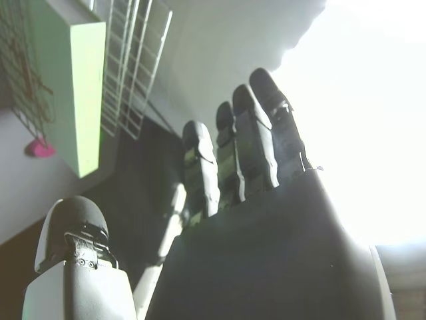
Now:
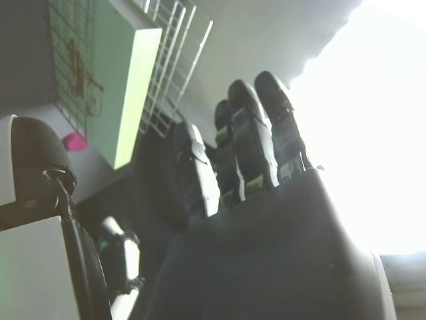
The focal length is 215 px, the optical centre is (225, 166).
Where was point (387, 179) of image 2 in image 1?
[372, 172]
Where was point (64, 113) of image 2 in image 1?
[22, 119]
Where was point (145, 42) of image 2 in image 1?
[87, 39]
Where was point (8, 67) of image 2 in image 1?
out of view
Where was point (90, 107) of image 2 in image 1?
[44, 112]
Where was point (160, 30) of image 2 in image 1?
[103, 24]
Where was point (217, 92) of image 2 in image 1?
[193, 88]
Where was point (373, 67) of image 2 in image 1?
[352, 56]
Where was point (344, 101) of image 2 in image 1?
[324, 93]
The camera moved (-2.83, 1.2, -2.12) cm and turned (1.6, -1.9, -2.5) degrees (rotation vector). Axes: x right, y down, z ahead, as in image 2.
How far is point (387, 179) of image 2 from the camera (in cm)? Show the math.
Same point in image 1: (372, 172)
Lens distortion: small
Without the rotation = (372, 172) rotated by (-1.6, 1.9, 2.5) degrees = (382, 185)
Disparity in y = 185 - 179 = 6 px, too small to triangulate
Depth by eye: about 47.6 cm
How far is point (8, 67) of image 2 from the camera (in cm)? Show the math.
Same point in image 1: out of view, so can't triangulate
Depth by eye: about 26.3 cm
